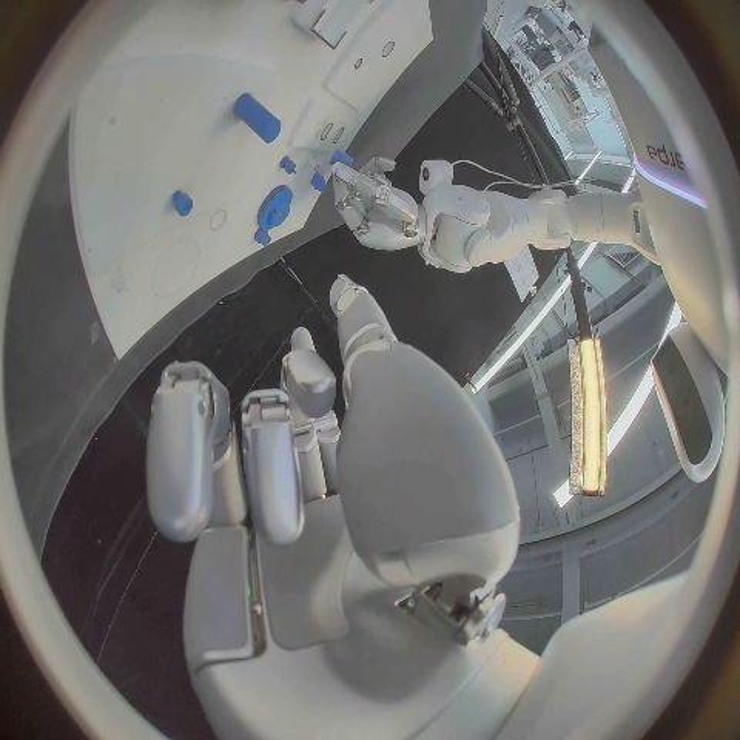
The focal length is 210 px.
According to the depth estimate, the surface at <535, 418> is 209cm from the camera.
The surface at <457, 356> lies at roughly 110cm from the camera.
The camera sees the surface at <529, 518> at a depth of 187cm.
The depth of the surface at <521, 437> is 217cm.
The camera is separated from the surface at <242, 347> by 75cm.
